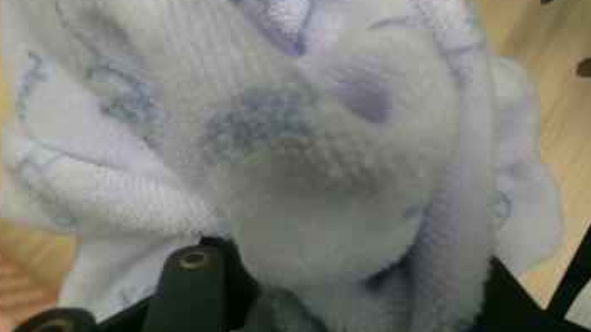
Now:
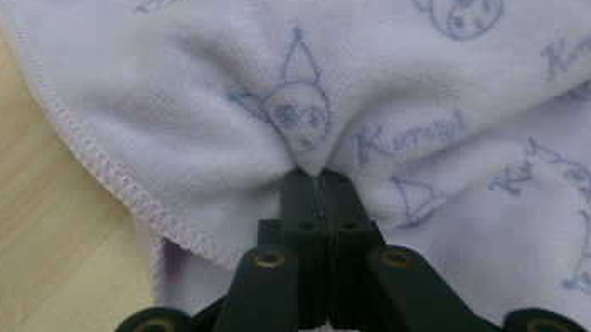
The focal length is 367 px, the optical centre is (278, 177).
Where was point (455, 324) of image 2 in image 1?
on the gripper
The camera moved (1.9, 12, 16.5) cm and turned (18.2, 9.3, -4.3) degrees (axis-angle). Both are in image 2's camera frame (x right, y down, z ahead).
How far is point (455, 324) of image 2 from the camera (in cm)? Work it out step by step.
Same point in image 1: it moves with the camera, so can't triangulate
Depth by eye ≈ 5.4 cm
